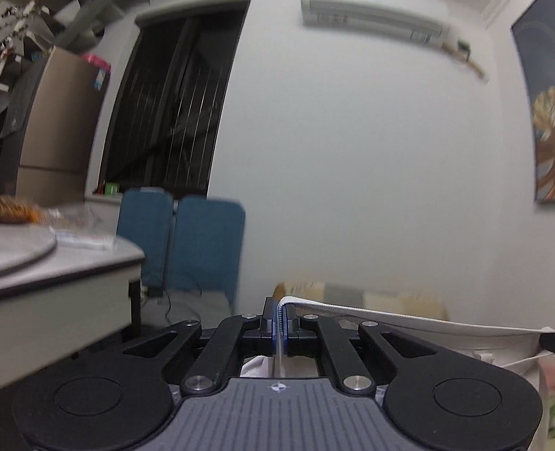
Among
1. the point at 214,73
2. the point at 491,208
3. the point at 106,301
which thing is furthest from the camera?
the point at 214,73

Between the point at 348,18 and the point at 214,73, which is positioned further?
the point at 214,73

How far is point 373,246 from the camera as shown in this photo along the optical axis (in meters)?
1.178

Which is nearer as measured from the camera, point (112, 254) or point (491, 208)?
point (112, 254)

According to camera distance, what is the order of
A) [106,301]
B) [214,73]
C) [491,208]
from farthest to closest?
[214,73] > [491,208] > [106,301]

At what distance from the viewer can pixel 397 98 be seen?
1141 mm

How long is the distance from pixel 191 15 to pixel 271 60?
805 millimetres

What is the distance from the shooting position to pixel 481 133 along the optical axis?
3.499ft

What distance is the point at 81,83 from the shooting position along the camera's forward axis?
1.190 metres

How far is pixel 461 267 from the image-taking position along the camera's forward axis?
110.4 cm

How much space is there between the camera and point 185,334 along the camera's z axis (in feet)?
0.275

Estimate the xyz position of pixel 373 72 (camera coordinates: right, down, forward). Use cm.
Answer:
(48.0, -78.0, 115.2)

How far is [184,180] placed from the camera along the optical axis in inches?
55.67

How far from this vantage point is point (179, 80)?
145.0 cm

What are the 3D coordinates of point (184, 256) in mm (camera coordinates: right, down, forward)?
(-455, 147, 1268)

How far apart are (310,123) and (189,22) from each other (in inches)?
46.48

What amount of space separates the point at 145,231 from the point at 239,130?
26.89 inches

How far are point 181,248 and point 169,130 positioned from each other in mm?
719

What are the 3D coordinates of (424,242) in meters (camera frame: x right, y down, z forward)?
(0.687, 0.072, 1.138)

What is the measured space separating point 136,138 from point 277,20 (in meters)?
1.112

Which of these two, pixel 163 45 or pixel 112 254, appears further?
pixel 163 45

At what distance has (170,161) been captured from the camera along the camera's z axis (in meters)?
1.443

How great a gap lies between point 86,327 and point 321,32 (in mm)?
1602
